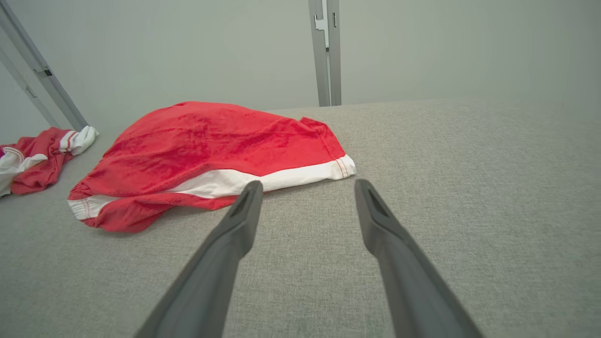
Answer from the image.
How much is the distance from pixel (350, 80) to pixel (453, 227)? In cm, please. A rough figure will do.
=> I'd say 61 centimeters.
Depth estimate for pixel (198, 129), please. In cm, please. A rough figure will do.
=> Looks like 28 centimeters.
how far away is pixel (224, 167) from the camera in this shot
In cm, please. A rough figure will do.
=> It's roughly 25 centimeters from the lens.
Pick the nearer of pixel (350, 80) and pixel (453, 227).
=> Pixel (453, 227) is nearer the lens.
